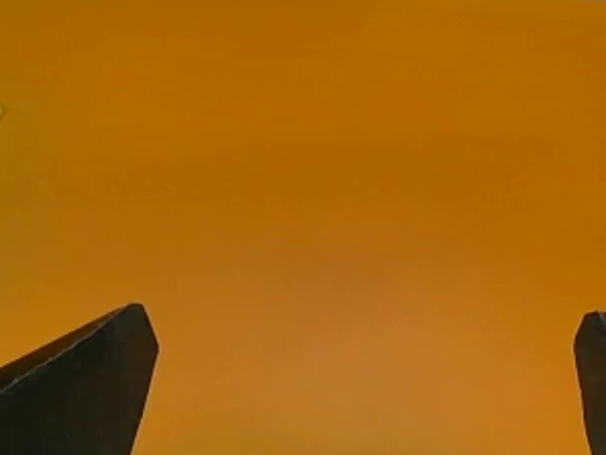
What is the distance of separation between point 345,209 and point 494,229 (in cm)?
5.8

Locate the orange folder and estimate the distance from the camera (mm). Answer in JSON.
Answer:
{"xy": [315, 221], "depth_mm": 309}

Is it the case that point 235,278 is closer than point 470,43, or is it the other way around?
point 235,278

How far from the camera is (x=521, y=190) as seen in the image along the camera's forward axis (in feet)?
1.02

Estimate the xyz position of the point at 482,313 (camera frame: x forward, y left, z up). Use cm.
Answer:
(29.5, -6.8, -3.2)

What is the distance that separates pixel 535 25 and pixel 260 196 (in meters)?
0.14

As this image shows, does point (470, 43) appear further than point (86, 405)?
Yes

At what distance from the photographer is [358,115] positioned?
0.32 metres

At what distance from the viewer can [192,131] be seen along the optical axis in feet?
1.06

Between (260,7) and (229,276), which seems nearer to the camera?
(229,276)

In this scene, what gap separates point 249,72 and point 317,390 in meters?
0.13

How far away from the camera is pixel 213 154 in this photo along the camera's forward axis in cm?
31.9

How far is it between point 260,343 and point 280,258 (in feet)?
0.11

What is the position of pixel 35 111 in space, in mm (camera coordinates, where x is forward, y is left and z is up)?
(327, 103, 45)

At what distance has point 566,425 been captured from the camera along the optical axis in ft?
0.92

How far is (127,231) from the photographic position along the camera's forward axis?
0.31m

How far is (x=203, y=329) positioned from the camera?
296 millimetres

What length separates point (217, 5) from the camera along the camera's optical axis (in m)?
0.34
